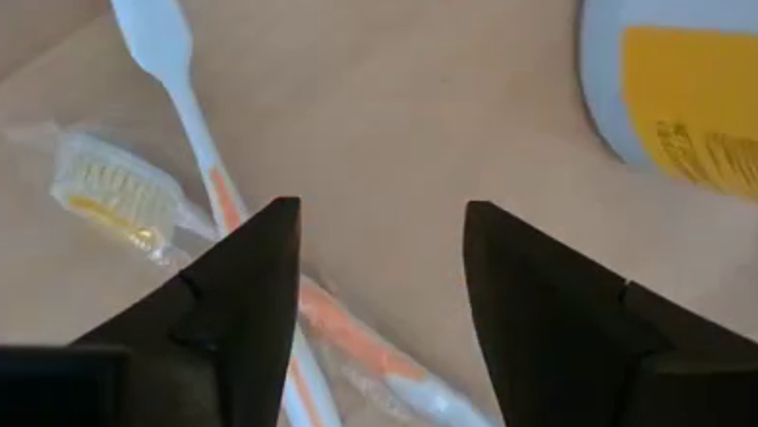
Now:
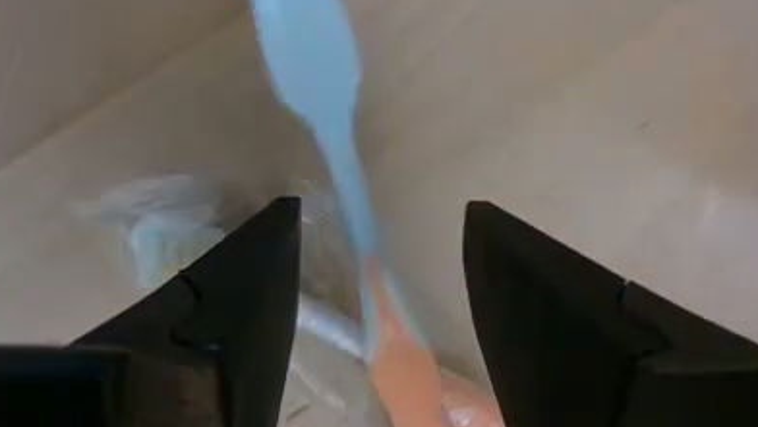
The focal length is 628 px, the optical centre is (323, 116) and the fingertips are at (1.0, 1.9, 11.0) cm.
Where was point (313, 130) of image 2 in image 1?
[162, 84]
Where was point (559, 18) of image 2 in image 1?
[363, 0]
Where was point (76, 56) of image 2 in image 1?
out of view
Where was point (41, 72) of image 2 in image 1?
out of view
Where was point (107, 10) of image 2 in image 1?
[9, 3]
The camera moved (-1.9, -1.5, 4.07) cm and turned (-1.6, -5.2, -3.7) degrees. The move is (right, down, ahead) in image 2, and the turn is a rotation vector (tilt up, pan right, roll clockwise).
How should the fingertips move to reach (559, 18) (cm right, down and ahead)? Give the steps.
Same point in image 1: (363, 0)
Lens distortion: small
Without the rotation = (363, 0) rotated by (1.6, 5.2, 3.7) degrees = (429, -15)
Shift in x = 429 − 559 = -130 px
Pixels from centre = 429 − 323 = 106 px
Depth = (focal length × move right − pixels from centre × move ahead) / shift = (628 × (-1.9) − 106 × 4.07) / (-130) = (-1193.2 − 431.42) / (-130) = -1624.62 / (-130) = 12.5 cm
Right of the camera = (x − centre x) × depth / focal length = (559 − 323) × 12.5 / 628 = 4.7 cm
Down from the camera = (y − centre y) × depth / focal length = (18 − 116) × 12.5 / 628 = -2.0 cm
From the fingertips = (right, down, depth) − fingertips = (4.7, -2.0, 12.5) − (1.0, 1.9, 11.0) = (3.7, -3.9, 1.5) cm
Would closing now pinch that exact spot? no
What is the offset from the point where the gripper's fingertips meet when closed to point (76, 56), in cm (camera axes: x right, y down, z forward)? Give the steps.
Same point in image 1: out of view, so can't triangulate
Depth ≈ 9.5 cm
Right of the camera = (x − centre x) × depth / focal length = (76 − 323) × 9.5 / 628 = -3.7 cm
Down from the camera = (y − centre y) × depth / focal length = (56 − 116) × 9.5 / 628 = -0.9 cm
From the fingertips = (right, down, depth) − fingertips = (-3.7, -0.9, 9.5) − (1.0, 1.9, 11.0) = (-4.7, -2.8, -1.5) cm
Would closing now pinch that exact spot? no
